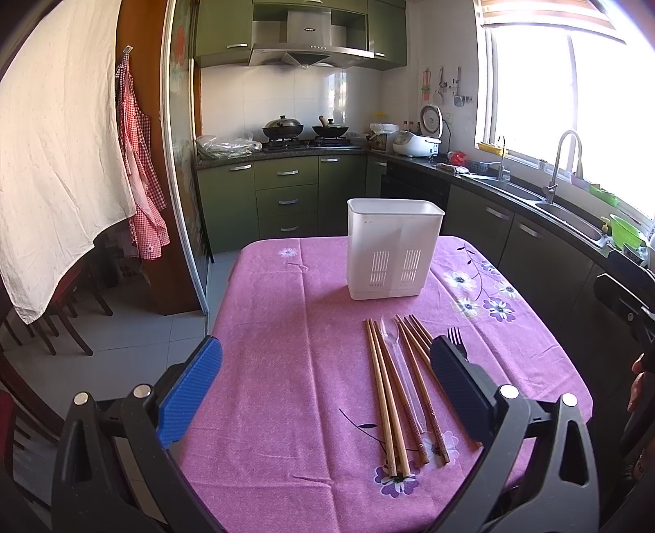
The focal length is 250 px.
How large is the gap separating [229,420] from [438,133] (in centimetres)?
189.5

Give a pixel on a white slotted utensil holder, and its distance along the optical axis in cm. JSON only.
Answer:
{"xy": [393, 254], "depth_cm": 37.3}

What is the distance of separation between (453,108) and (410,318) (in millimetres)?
1872

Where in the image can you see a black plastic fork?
(455, 338)

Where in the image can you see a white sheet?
(53,144)

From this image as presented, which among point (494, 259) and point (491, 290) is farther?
point (494, 259)

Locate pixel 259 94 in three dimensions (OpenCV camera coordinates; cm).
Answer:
(-56.9, -149.9, 174.6)

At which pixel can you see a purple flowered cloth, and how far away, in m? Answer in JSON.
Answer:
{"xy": [287, 369], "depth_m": 0.304}

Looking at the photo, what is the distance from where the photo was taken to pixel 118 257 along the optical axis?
150.2 centimetres

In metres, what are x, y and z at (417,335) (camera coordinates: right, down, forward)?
(0.136, 0.099, 0.346)

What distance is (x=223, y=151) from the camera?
1.522 metres

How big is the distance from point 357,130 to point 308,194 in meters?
0.975

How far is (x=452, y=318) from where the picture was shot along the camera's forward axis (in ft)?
1.240

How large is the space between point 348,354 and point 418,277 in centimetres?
17.9

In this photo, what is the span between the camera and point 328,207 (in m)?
1.957

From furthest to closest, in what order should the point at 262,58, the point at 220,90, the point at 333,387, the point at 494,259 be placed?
the point at 220,90 > the point at 262,58 > the point at 494,259 > the point at 333,387

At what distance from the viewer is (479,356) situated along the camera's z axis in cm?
30.6

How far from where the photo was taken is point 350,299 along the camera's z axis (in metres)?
0.423

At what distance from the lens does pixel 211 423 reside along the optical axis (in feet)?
0.748

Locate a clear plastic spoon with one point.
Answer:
(395, 349)

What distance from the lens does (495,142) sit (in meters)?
1.330

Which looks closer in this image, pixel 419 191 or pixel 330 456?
pixel 330 456
